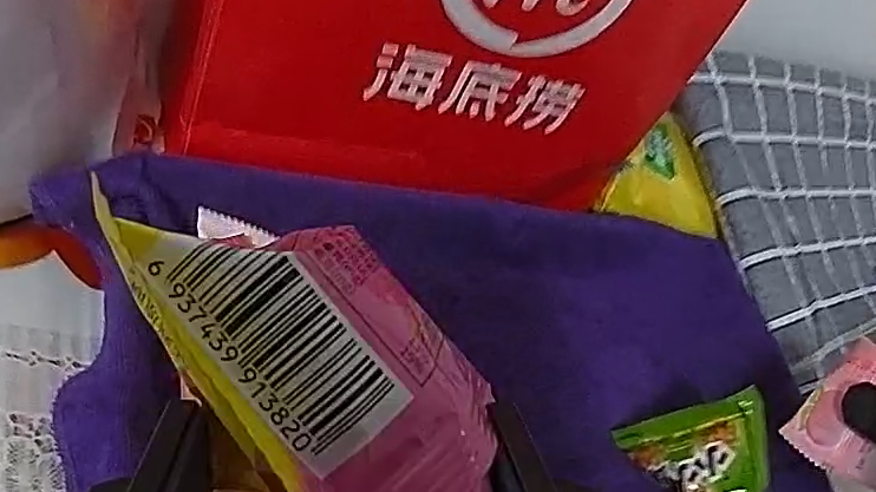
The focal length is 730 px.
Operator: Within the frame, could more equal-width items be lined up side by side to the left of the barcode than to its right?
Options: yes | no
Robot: no
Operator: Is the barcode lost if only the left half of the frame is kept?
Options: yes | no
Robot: no
